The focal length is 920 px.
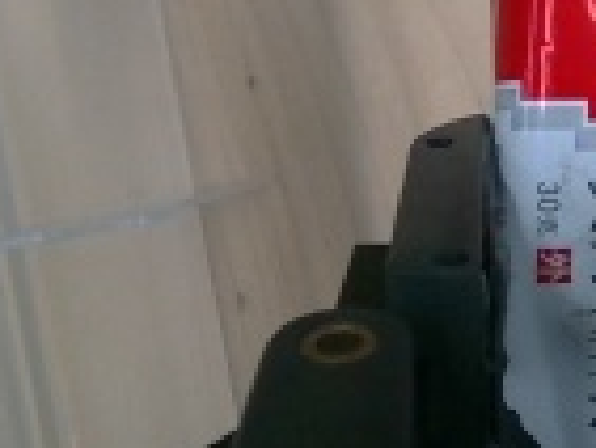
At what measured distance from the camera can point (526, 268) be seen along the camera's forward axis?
0.09 metres

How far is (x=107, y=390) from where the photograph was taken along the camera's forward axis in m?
0.20

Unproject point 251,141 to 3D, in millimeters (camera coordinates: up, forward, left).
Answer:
(17, 196, 9)

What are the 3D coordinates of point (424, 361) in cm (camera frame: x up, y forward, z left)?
(-1.1, 7.5, -1.0)

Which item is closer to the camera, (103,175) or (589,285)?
(589,285)

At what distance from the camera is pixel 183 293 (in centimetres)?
20.1

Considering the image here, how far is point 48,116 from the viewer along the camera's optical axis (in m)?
0.20

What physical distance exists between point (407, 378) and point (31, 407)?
0.504ft

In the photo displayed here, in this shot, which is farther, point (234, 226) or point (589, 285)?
point (234, 226)

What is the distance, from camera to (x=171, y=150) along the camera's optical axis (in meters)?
0.20

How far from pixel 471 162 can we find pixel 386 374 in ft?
0.10

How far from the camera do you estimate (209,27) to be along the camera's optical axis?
0.20 m

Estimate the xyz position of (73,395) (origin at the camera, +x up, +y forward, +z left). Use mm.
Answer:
(-34, 205, 43)

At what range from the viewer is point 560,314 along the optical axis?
0.09 m

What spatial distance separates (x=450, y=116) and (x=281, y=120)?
3.5 centimetres

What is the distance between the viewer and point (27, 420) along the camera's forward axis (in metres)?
0.21

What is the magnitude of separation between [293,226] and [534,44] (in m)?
0.11

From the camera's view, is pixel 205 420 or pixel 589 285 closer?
pixel 589 285

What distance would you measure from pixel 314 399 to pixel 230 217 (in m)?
0.13

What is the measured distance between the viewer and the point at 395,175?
194 millimetres

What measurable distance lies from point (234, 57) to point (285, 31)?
0.46 inches
